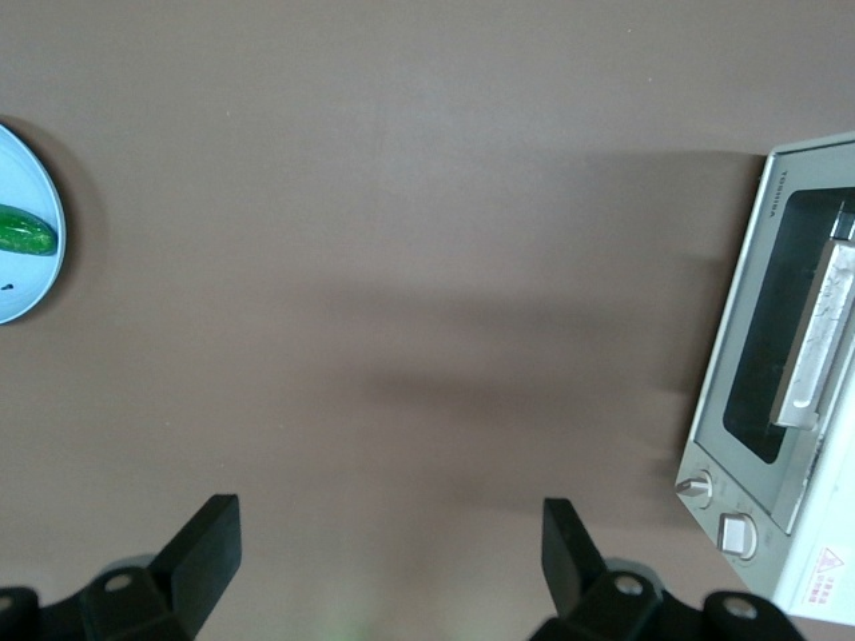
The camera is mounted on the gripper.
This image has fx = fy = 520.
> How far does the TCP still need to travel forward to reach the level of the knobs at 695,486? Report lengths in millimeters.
322
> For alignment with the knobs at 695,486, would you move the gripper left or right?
right
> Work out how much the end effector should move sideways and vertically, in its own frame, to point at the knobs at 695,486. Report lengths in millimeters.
260 to the right / 148 down
